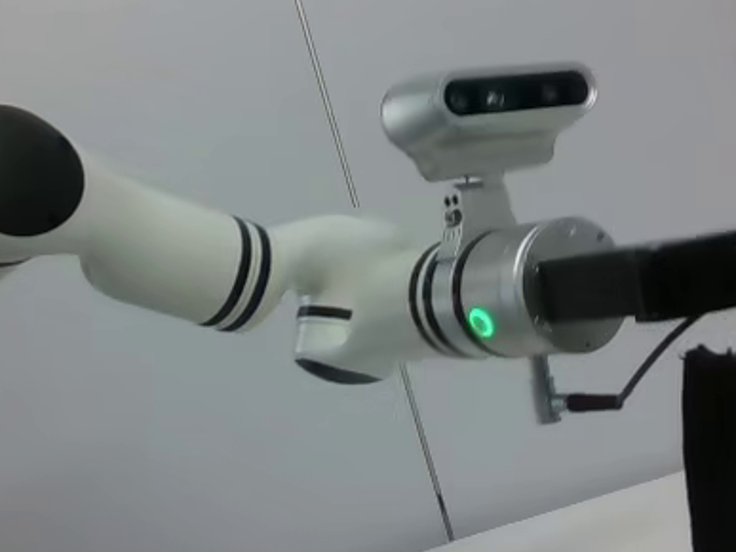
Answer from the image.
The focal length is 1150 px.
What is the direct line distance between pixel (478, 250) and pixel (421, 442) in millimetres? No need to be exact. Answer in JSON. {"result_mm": 448}
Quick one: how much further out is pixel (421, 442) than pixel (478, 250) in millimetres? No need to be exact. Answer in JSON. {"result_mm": 425}
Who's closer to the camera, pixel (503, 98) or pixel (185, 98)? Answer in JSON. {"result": "pixel (503, 98)"}
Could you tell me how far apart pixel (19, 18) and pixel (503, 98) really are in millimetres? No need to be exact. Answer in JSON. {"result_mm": 508}
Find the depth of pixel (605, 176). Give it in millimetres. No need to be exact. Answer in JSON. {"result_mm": 911}
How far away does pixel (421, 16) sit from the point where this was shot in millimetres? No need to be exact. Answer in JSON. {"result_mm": 892}
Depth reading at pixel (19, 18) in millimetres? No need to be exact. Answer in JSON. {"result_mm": 869}
